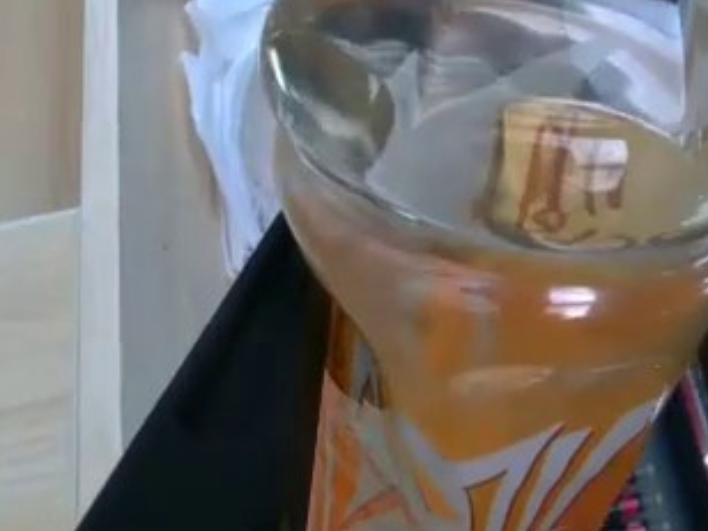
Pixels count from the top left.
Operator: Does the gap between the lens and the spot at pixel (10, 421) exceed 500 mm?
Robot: No
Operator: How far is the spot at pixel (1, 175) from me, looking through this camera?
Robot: Around 1091 mm.
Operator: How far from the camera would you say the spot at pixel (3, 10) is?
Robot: The depth is 1216 mm.
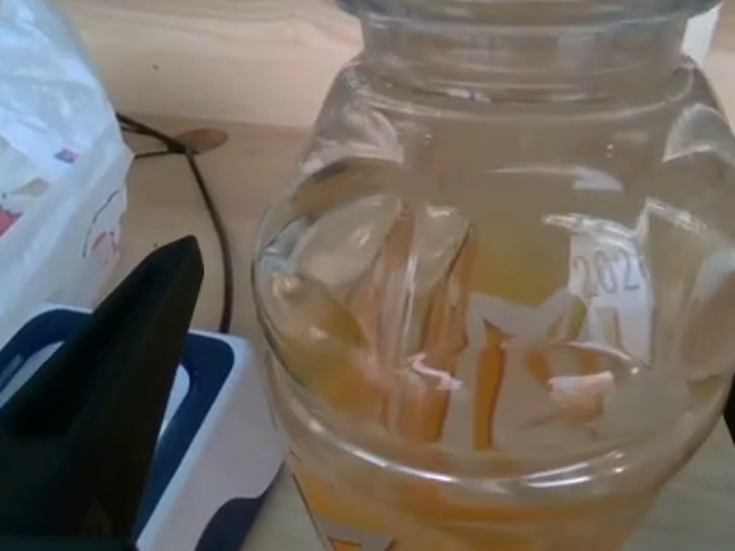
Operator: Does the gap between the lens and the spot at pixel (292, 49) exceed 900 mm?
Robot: No
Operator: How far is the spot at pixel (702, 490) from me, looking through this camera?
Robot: Around 231 mm.
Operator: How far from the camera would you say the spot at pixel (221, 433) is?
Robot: The depth is 190 mm.
